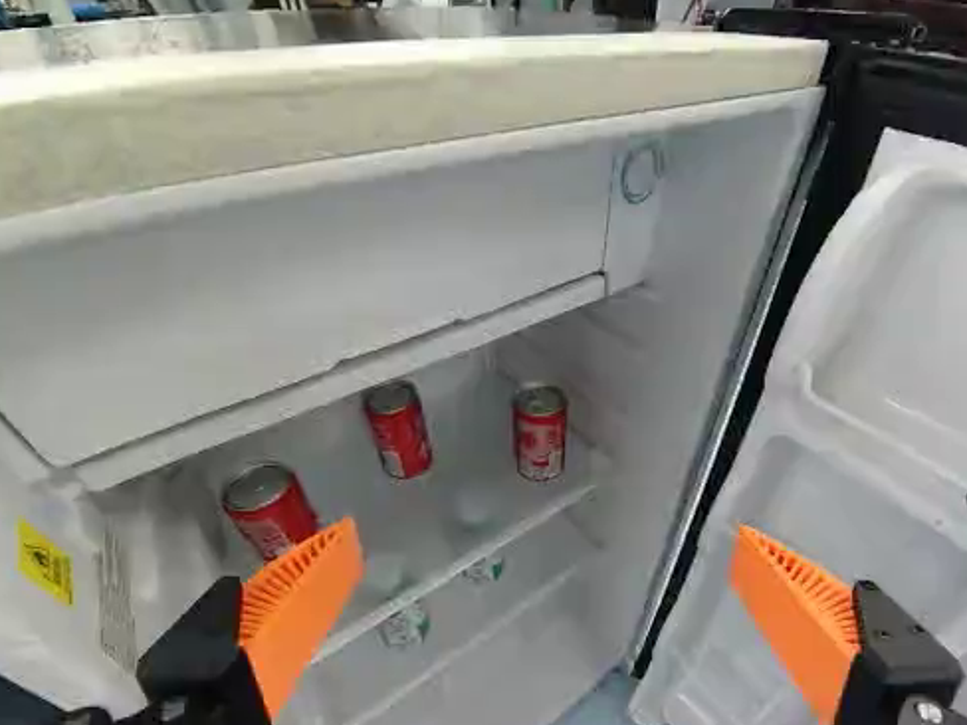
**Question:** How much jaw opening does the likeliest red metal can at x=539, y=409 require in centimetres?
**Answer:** 5.3

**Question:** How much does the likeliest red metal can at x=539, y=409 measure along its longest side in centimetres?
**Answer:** 10.4

